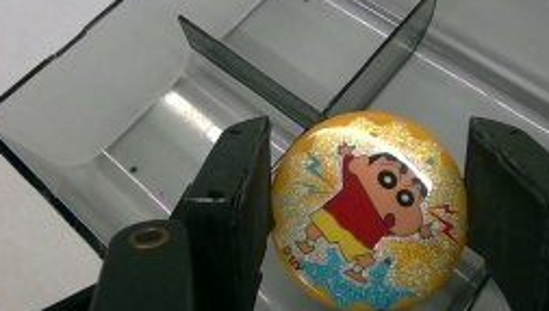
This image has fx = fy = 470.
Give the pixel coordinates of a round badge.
(367, 214)
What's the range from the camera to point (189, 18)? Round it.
0.16 meters
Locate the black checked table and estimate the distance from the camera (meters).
Black checked table not visible
